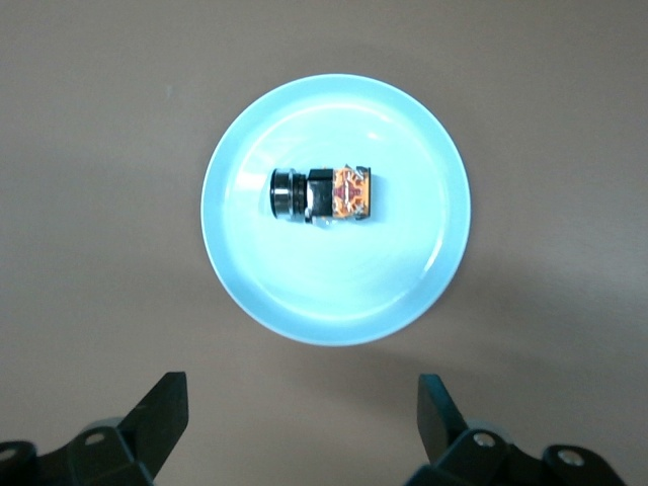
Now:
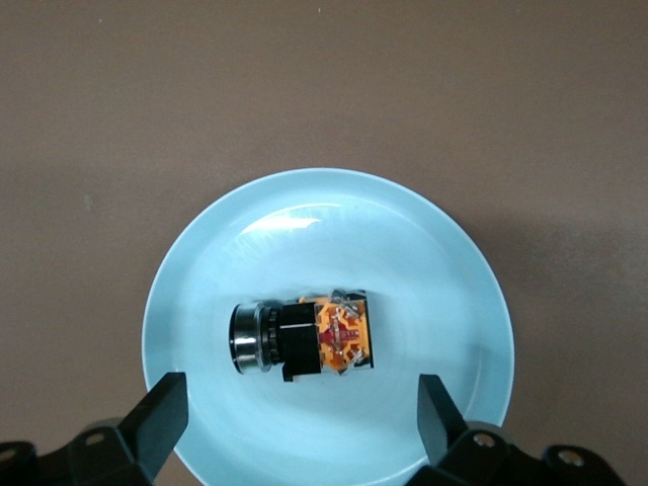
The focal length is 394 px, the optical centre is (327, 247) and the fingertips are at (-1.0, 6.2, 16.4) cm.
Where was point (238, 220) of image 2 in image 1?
[279, 111]
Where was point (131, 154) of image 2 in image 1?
[204, 59]
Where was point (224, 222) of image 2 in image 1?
[268, 112]
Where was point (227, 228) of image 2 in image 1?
[270, 117]
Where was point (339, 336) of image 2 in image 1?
[348, 193]
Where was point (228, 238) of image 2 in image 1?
[270, 125]
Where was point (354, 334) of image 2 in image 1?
[359, 192]
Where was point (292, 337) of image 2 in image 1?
[315, 189]
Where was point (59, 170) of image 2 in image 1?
[149, 66]
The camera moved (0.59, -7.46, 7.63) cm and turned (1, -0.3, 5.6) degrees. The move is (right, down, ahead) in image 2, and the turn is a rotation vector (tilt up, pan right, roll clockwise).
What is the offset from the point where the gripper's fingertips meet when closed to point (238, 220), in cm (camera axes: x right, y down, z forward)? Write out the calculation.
Same point in image 1: (279, 111)
Lens distortion: small
With the camera's turn undone = (279, 111) rotated by (-1, 0.3, -5.6) degrees = (269, 124)
Shift in y = 124 - 220 = -96 px
Pixels from centre = 124 - 247 = -123 px
Depth = (focal length * move down - pixels from centre * move ahead) / shift = (394 * (-7.46) - (-123) * 7.63) / (-96) = (-2939.24 - (-938.49)) / (-96) = -2000.75 / (-96) = 20.8 cm
Right of the camera = (x - centre x) * depth / focal length = (238 - 327) * 20.8 / 394 = -4.7 cm
Down from the camera = (y - centre y) * depth / focal length = (220 - 247) * 20.8 / 394 = -1.4 cm
Offset = (right, down, depth) - fingertips = (-4.7, -1.4, 20.8) - (-1.0, 6.2, 16.4) = (-3.7, -7.6, 4.4) cm
Would closing now pinch that exact spot? no
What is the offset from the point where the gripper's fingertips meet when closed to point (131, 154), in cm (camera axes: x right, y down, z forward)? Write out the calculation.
Same point in image 1: (204, 59)
Lens distortion: small
With the camera's turn undone = (204, 59) rotated by (-1, 0.3, -5.6) degrees = (190, 80)
Shift in y = 80 - 154 = -74 px
Pixels from centre = 80 - 247 = -167 px
Depth = (focal length * move down - pixels from centre * move ahead) / shift = (394 * (-7.46) - (-167) * 7.63) / (-74) = (-2939.24 - (-1274.21)) / (-74) = -1665.03 / (-74) = 22.5 cm
Right of the camera ≈ -11.3 cm
Down from the camera ≈ -5.4 cm
Offset = (right, down, depth) - fingertips = (-11.3, -5.4, 22.5) - (-1.0, 6.2, 16.4) = (-10.3, -11.6, 6.1) cm
Would closing now pinch that exact spot? no
